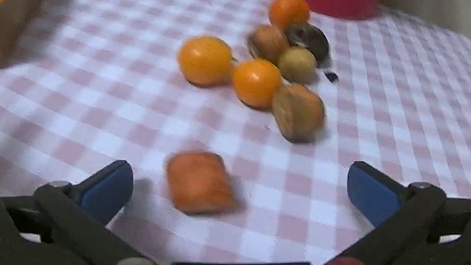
Depth to the brown fruit @ (297, 108), please.
(A) 2.1 centimeters
(B) 9.4 centimeters
(C) 19.8 centimeters
(D) 4.4 centimeters

(C)

Before I do anything, I need to know how wide the brown fruit @ (297, 108) is.
(A) 1.7 centimeters
(B) 3.3 centimeters

(B)

